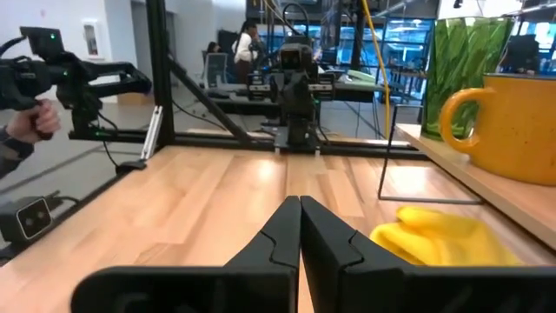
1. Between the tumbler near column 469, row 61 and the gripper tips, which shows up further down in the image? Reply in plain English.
In the image, the gripper tips appear further down.
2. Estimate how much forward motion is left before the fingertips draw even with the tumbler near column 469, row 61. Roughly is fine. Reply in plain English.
274 millimeters.
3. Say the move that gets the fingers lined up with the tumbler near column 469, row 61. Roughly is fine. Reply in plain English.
Move the gripper 231 millimeters right and 48 millimeters up.
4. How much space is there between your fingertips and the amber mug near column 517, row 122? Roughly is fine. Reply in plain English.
Distance is 265 millimeters.
